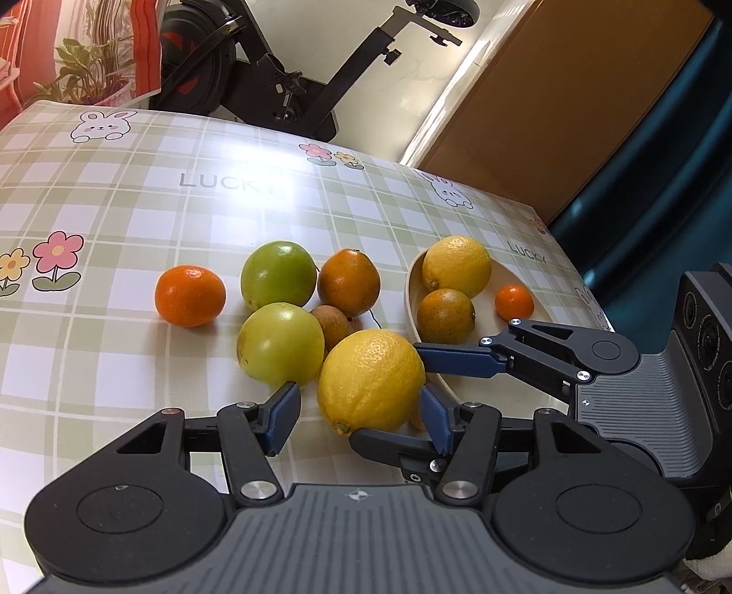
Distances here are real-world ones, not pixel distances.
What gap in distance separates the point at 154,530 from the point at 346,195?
33.4cm

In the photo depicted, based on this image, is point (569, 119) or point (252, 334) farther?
point (569, 119)

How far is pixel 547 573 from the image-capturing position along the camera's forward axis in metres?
0.03

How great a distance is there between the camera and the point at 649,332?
44.9cm

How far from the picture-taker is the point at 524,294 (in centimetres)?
29.7

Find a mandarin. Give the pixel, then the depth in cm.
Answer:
(190,296), 16.6 cm

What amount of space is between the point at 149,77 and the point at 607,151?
48.33 inches

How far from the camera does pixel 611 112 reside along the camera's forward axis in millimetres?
444

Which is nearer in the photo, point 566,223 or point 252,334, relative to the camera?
point 252,334

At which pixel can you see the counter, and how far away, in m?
[137, 192], 0.221 m

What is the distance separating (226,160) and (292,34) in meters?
1.06

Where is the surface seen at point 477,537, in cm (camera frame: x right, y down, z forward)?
(1.9, 3.7, 4.4)

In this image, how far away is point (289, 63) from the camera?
3.302 feet

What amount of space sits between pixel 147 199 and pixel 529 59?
63.1 centimetres

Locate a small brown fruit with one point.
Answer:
[330, 323]

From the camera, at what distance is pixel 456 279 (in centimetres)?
25.7

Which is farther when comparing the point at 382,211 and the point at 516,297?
the point at 382,211

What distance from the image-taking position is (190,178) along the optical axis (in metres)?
0.26

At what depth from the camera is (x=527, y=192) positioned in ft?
2.07

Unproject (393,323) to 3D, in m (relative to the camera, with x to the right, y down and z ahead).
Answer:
(0.026, 0.011, 0.258)
